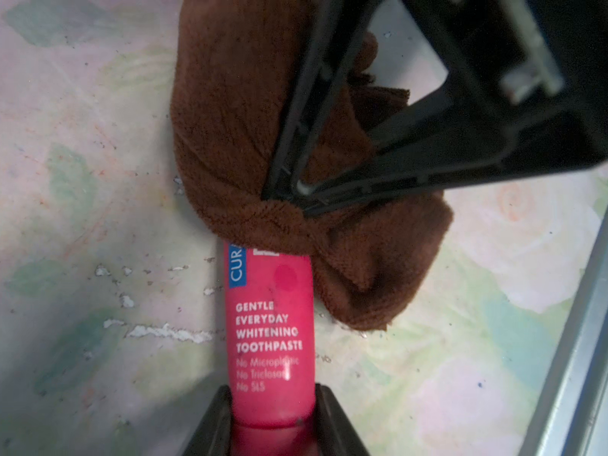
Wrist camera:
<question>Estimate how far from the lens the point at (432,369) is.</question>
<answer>0.112 meters</answer>
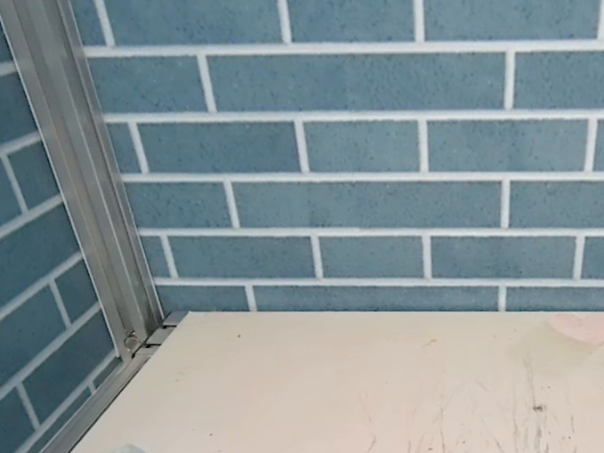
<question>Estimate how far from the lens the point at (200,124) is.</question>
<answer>0.504 meters</answer>
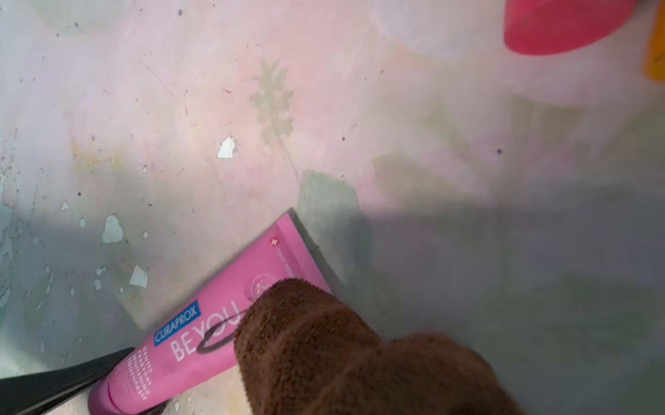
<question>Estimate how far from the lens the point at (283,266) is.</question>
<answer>0.142 meters</answer>
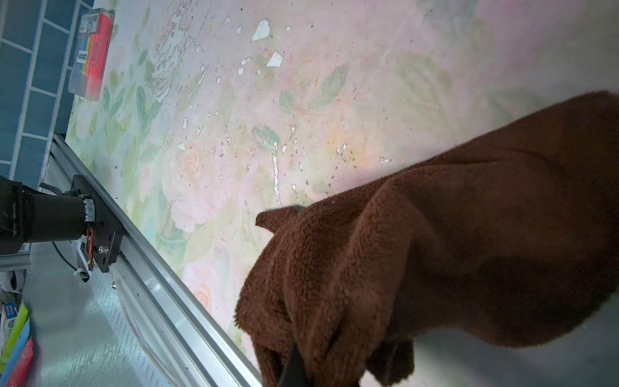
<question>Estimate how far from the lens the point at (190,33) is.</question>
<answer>0.259 meters</answer>
